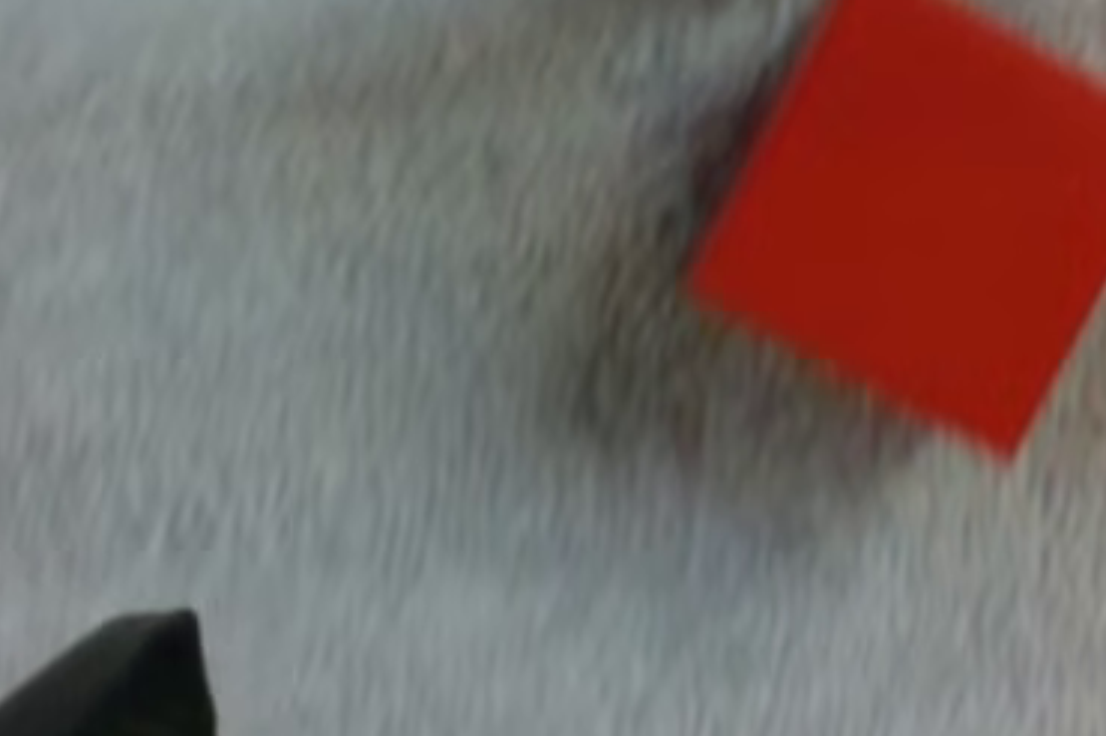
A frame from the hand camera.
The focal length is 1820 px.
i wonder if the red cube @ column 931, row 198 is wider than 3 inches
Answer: no
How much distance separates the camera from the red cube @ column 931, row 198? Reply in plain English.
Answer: The depth is 7.5 inches.
